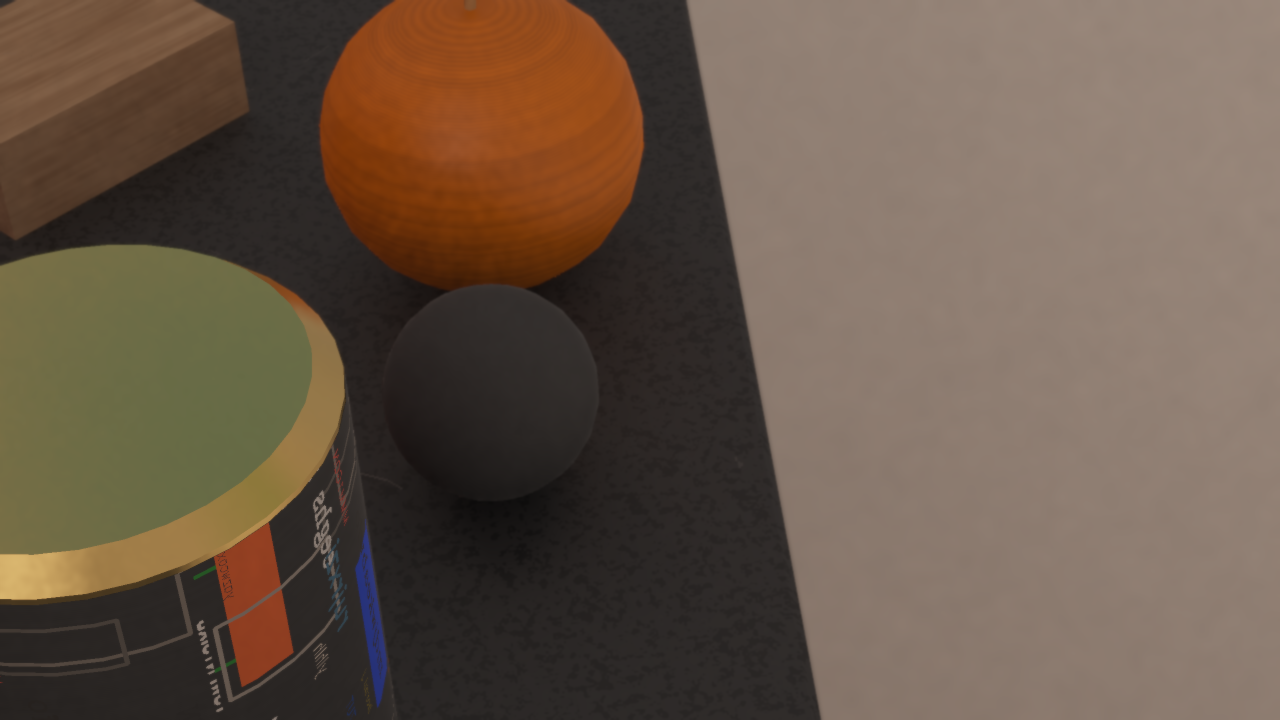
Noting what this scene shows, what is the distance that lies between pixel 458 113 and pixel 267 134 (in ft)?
0.37

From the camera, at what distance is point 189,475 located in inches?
11.65

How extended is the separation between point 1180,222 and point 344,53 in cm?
126.7

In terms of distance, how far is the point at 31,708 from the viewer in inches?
11.74

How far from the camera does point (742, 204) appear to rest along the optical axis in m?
1.70

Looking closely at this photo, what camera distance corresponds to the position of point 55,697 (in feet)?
0.97

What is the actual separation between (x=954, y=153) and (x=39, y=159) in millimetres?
1283

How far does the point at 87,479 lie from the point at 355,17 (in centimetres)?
32.0

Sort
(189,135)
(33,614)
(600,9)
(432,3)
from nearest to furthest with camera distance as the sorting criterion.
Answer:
(33,614) → (432,3) → (189,135) → (600,9)

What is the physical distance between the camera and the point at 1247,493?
1.44 metres

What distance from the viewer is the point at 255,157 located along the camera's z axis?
548 millimetres

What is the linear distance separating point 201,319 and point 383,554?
12.7 cm

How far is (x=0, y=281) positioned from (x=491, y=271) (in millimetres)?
159

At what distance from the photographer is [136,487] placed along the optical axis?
0.966ft

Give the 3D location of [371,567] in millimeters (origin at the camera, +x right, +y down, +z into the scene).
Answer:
(-40, 31, 335)

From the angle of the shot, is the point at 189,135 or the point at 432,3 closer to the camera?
the point at 432,3

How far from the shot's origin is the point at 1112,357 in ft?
5.07

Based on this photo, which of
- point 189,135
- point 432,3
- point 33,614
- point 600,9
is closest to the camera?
point 33,614

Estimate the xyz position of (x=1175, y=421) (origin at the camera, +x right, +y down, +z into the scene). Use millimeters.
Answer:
(356, 41, 1491)

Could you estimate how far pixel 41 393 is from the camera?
1.017 feet

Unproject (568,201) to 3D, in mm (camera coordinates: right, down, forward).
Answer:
(-15, -33, 470)

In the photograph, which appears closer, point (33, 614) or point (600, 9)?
point (33, 614)
